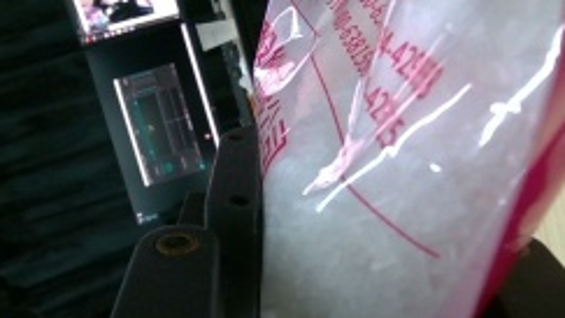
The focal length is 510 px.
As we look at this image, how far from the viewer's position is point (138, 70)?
1.73 m

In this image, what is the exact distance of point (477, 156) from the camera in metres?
0.06

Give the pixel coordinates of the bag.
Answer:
(403, 193)

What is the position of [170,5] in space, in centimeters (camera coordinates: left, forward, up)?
(36.9, 167.4, 50.6)

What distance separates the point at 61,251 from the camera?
87.75 inches

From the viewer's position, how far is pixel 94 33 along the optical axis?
1686 mm

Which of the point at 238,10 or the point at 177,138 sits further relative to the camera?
the point at 177,138

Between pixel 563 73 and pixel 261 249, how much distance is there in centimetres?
5.5

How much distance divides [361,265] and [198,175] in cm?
173.7

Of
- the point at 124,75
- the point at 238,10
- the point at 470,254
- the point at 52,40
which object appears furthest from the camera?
the point at 52,40

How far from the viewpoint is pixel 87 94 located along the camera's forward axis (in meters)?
2.14

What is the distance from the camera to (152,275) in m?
0.07

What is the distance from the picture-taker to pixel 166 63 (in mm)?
1719

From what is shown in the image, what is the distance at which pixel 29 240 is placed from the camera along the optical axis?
87.28 inches

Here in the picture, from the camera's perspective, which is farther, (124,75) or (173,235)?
(124,75)

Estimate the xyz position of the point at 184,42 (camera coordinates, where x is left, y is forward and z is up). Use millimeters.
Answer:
(329, 1708, 391)

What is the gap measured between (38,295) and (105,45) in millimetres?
1251

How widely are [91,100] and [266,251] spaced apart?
2.23 meters
